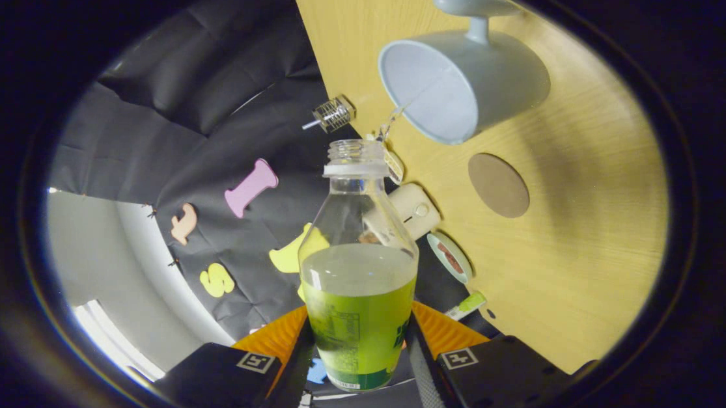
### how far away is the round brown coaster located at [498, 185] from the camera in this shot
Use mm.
248 mm

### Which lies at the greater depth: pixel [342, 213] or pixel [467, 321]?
pixel [467, 321]

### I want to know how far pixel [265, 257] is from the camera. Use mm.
845 mm

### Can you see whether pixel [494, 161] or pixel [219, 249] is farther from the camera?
pixel [219, 249]

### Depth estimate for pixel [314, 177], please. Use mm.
798 mm

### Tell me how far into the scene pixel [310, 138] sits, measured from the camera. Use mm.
783 mm

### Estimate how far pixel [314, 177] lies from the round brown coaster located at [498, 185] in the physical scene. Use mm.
673 mm

